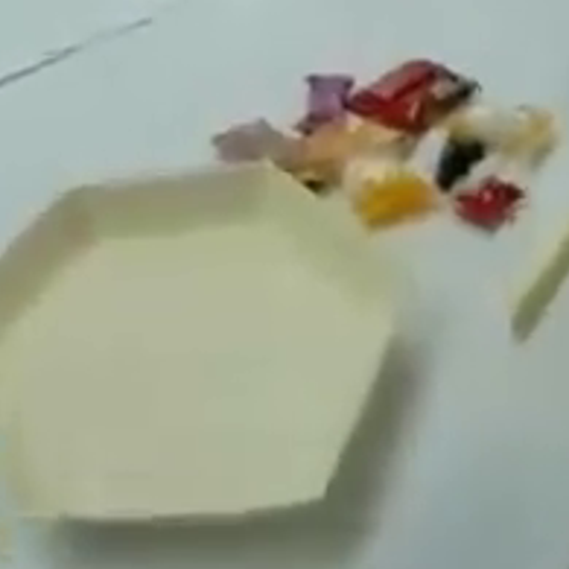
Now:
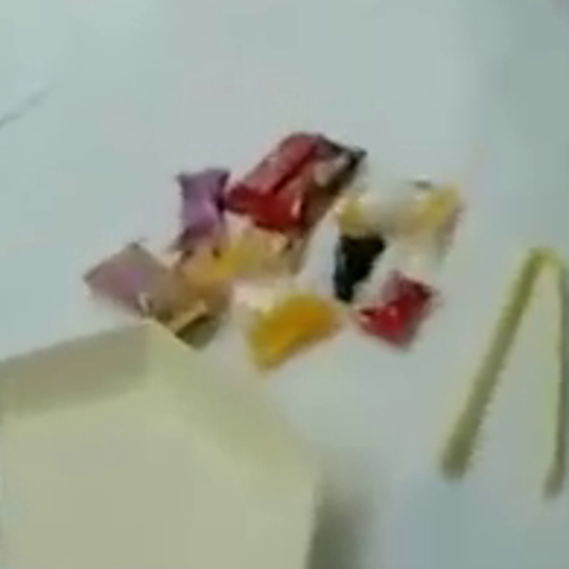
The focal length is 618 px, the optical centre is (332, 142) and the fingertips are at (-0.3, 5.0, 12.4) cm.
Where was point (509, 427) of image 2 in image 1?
out of view
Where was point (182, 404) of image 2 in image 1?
[285, 235]
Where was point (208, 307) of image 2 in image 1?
[319, 177]
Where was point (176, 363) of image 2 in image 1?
[289, 200]
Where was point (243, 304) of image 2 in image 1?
[356, 173]
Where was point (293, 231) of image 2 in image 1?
[407, 130]
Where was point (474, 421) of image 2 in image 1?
[543, 300]
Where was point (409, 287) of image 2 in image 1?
[502, 188]
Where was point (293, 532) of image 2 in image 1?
[366, 356]
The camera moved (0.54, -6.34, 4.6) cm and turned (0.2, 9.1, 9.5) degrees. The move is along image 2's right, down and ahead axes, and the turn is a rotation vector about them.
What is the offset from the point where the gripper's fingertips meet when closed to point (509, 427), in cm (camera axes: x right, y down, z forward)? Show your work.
In image 1: out of view, so can't triangulate
Depth ≈ 25.4 cm
Right of the camera ≈ 8.1 cm
Down from the camera ≈ 13.1 cm
Offset = (right, down, depth) - fingertips = (8.1, 13.1, 25.4) - (-0.3, 5.0, 12.4) = (8.4, 8.1, 13.0) cm
Would the fingertips close on that exact spot? no
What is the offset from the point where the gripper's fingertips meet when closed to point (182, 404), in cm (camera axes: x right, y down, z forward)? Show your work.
In image 1: (285, 235)
Lens distortion: too large to triangulate
Depth ≈ 27.0 cm
Right of the camera ≈ -7.2 cm
Down from the camera ≈ 12.5 cm
Offset = (right, down, depth) - fingertips = (-7.2, 12.5, 27.0) - (-0.3, 5.0, 12.4) = (-6.9, 7.5, 14.6) cm
Would the fingertips close on that exact spot? no
